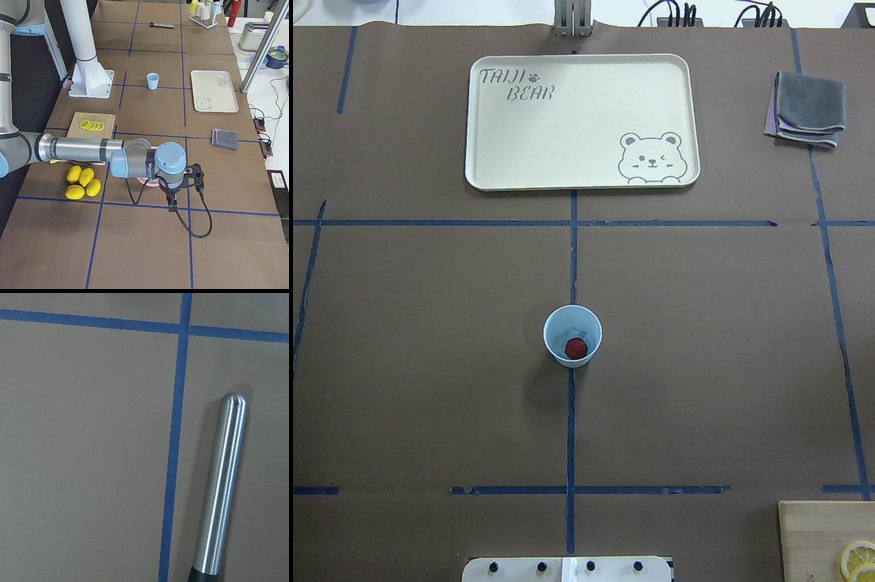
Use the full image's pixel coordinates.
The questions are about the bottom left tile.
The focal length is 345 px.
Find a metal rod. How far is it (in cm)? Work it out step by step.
Pixel: (220, 474)
Edges: (207, 487), (233, 491)
Apparent size = √((233 − 207)² + (491 − 487)²) = 26 px
Actual size ≈ 2.5 cm
Distance = focal length × actual size / apparent size = 345 × 2.5 / 26 = 33.2 cm
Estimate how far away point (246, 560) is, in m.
0.35
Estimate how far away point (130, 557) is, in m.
0.35
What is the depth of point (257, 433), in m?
0.34
